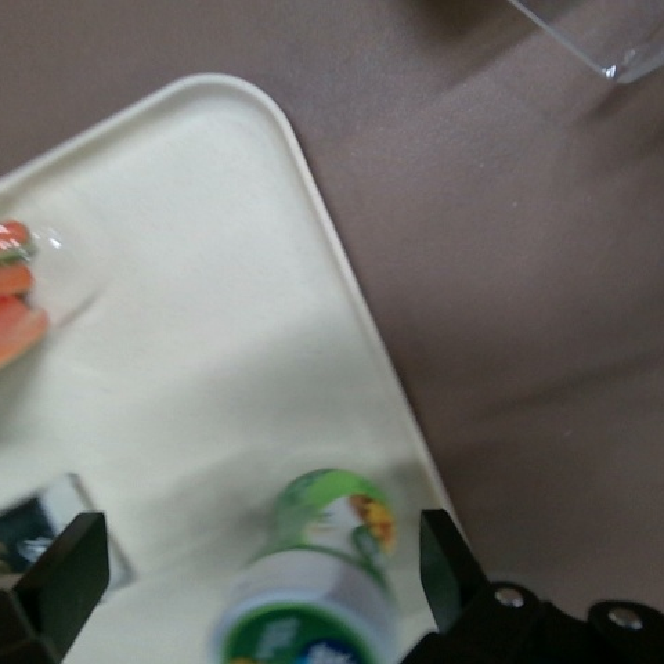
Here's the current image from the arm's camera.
fingertips—the cream tray at (199, 278) distance (cm)? Answer: 10.3 cm
Which way to the green gum at (318, 580) from the tool tip, left or right? Answer: Right
depth of the green gum at (318, 580)
(Unit: cm) Answer: 14.9 cm
Gripper frame: the green gum at (318, 580)'s up/down offset from the tool axis (cm)? Answer: 1.5 cm down
